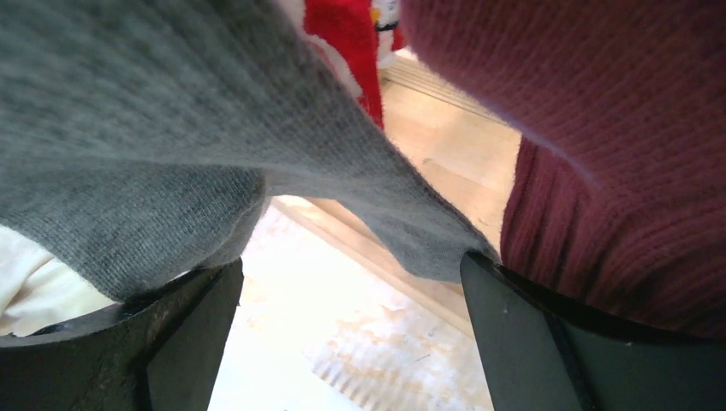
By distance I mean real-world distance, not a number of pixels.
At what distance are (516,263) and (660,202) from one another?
0.052 meters

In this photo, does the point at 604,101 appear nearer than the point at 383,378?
Yes

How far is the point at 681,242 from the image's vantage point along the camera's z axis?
7.4 cm

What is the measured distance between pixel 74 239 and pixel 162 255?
19 millimetres

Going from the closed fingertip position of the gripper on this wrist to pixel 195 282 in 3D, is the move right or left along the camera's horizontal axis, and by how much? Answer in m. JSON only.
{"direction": "left", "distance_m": 0.045}

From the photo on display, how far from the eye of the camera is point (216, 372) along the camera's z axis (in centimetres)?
12.0

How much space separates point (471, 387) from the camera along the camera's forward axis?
30.9 cm

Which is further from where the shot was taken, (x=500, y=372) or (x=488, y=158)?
(x=488, y=158)

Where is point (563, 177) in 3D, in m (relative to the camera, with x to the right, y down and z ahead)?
(0.051, -0.008, 0.094)

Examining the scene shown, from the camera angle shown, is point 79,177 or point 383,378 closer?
point 79,177

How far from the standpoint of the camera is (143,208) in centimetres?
9.2

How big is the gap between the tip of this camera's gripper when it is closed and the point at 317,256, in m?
0.250

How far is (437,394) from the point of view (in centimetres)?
31.1

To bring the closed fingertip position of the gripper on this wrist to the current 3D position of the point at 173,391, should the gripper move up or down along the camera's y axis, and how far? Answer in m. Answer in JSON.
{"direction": "down", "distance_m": 0.026}

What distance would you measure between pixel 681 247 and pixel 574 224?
0.077ft

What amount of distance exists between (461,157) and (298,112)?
35.2 cm

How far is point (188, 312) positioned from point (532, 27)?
0.344ft

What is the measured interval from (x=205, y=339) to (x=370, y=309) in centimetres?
25.6

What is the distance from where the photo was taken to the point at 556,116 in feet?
0.237

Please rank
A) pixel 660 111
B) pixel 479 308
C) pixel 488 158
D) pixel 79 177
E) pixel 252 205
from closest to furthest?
pixel 660 111 → pixel 79 177 → pixel 252 205 → pixel 479 308 → pixel 488 158

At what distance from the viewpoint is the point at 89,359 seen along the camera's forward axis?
0.209 feet

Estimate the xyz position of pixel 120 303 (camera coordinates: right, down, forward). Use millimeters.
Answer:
(-61, 24, 92)

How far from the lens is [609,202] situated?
8.2 cm

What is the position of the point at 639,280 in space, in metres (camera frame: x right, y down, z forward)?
(0.064, 0.017, 0.084)

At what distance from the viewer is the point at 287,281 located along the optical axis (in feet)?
1.268

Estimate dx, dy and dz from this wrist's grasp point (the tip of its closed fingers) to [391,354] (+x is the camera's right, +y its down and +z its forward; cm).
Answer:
(3.0, 11.2, 18.4)

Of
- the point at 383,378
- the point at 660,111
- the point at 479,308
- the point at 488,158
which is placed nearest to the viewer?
the point at 660,111
